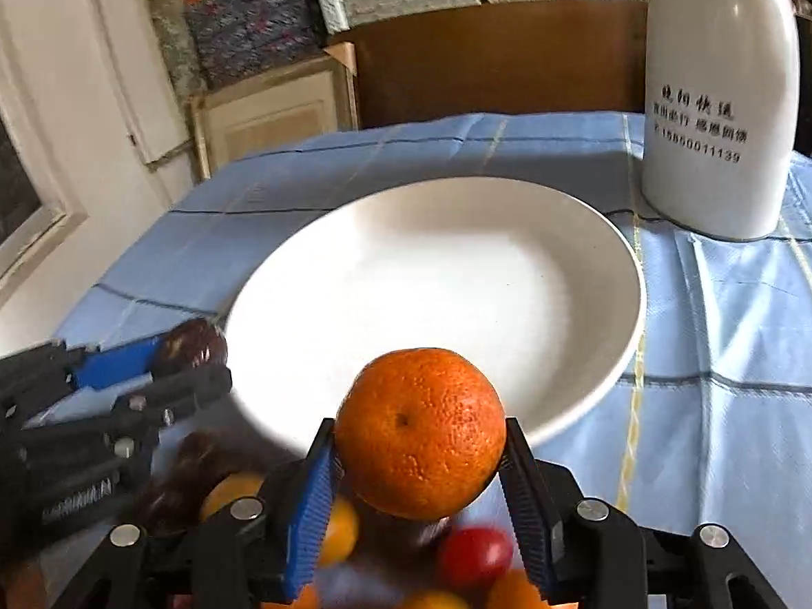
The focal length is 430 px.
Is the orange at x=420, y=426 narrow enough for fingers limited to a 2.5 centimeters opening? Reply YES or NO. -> NO.
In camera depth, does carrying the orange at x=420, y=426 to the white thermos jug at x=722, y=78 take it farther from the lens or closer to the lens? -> farther
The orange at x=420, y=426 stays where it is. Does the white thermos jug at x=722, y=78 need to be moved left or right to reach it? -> left
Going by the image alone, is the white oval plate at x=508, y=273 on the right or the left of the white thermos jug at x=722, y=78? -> left
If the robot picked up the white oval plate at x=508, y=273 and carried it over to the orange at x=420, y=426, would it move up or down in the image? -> down
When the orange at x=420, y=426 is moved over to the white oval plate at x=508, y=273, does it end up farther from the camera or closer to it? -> farther
